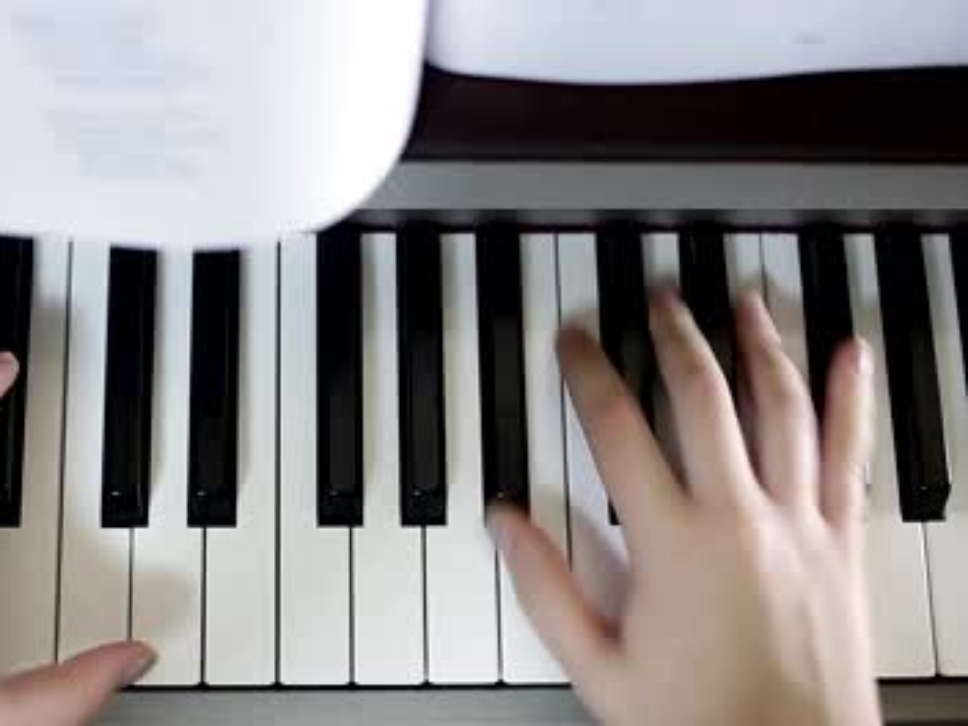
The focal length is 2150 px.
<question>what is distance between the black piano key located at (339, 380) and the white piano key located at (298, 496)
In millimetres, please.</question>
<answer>39 millimetres</answer>
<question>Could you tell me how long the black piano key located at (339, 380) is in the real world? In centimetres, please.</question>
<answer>9.5 centimetres</answer>
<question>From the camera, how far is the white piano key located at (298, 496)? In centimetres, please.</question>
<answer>68.5 centimetres</answer>
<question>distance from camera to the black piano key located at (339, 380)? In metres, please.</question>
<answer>0.689 metres</answer>
